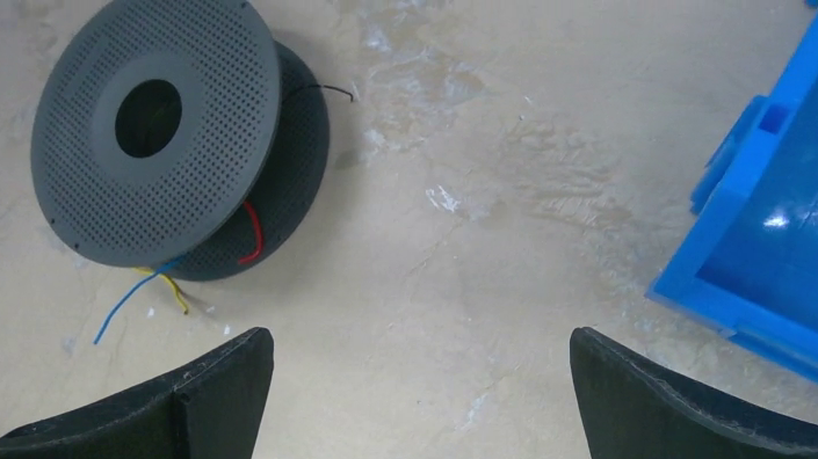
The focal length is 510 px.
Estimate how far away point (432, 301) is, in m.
0.325
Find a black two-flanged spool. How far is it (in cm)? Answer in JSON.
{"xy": [179, 144], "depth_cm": 31.6}
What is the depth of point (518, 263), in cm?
31.3
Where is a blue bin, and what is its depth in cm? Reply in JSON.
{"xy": [787, 271], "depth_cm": 27.1}
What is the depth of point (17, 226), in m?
0.438
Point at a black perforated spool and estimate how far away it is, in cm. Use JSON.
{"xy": [288, 182], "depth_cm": 36.3}
